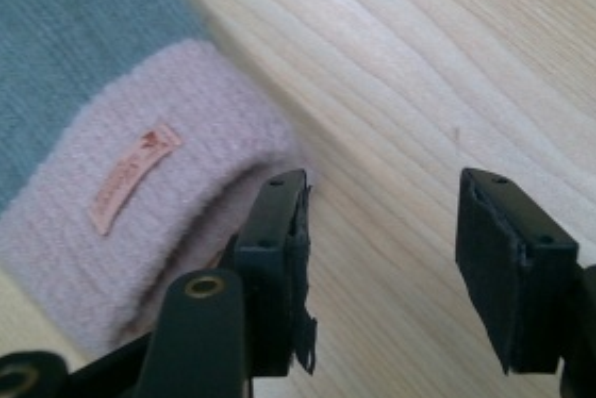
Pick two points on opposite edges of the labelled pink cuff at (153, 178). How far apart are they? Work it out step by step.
Real size ≈ 7.9 cm
Edge pixels: (36, 301), (248, 80)
Apparent size = √((248 − 36)² + (301 − 80)²) = 306 px
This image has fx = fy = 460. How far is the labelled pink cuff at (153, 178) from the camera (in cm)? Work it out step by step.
Distance = focal length × real size ÷ apparent size = 460 × 7.9 ÷ 306 = 11.9 cm
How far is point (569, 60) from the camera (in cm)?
16.4
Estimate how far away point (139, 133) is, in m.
0.121
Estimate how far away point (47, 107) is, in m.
0.153
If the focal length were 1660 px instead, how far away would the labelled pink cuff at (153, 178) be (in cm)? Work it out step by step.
Distance = focal length × real size ÷ apparent size = 1660 × 7.9 ÷ 306 = 42.9 cm
